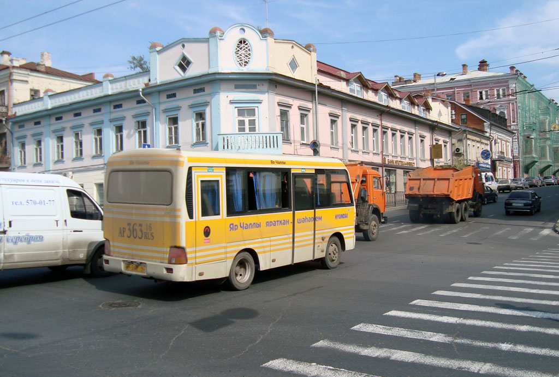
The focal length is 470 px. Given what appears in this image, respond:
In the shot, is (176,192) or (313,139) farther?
(313,139)

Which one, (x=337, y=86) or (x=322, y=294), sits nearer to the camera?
(x=322, y=294)

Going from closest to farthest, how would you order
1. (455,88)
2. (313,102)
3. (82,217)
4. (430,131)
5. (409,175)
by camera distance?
1. (82,217)
2. (409,175)
3. (313,102)
4. (430,131)
5. (455,88)

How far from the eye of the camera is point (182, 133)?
28.3 m

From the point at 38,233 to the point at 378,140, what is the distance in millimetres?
31654

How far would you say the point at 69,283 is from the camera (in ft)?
33.4

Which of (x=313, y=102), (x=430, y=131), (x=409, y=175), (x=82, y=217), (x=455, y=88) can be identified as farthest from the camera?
(x=455, y=88)

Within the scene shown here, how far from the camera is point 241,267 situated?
9367mm

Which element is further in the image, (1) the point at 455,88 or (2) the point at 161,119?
(1) the point at 455,88

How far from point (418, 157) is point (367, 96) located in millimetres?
11621

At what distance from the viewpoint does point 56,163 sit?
115 feet

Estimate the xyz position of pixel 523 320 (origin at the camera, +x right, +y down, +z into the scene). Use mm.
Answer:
(3570, 1931, 6934)

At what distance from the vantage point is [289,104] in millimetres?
28188

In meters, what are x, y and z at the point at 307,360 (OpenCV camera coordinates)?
(0.31, 1.95, 5.38)

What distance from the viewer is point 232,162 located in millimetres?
9117

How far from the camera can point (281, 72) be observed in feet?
90.1

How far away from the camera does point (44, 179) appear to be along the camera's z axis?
10234 mm

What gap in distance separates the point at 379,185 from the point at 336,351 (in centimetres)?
1535

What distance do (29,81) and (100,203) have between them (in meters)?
14.4

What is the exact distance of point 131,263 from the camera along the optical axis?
8.65 metres

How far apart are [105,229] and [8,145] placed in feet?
115

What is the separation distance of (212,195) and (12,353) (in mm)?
3981

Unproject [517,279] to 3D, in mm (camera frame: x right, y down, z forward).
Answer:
(5206, 1986, 10344)
